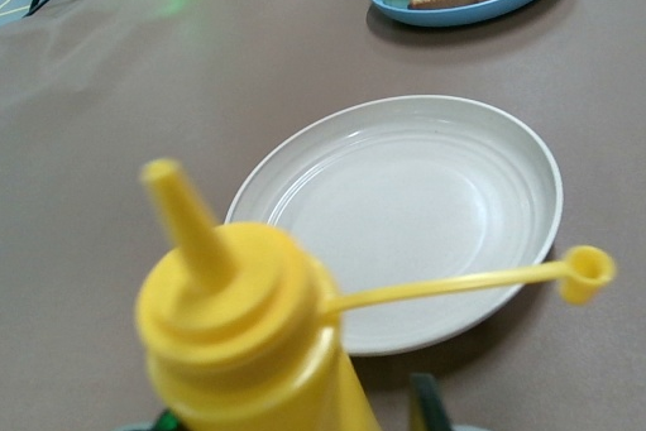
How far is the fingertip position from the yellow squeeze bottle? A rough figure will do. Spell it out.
Seventy-two millimetres

